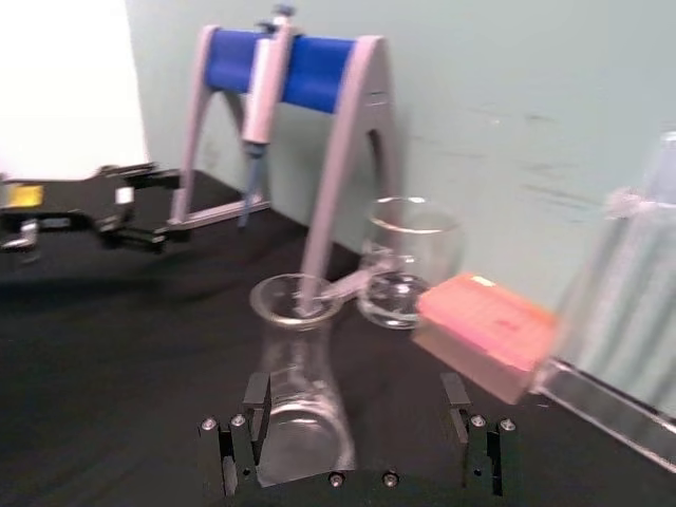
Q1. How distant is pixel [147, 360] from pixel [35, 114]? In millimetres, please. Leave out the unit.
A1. 808

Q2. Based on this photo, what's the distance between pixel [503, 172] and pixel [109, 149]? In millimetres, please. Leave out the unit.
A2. 967

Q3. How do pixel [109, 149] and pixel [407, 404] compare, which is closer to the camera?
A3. pixel [407, 404]

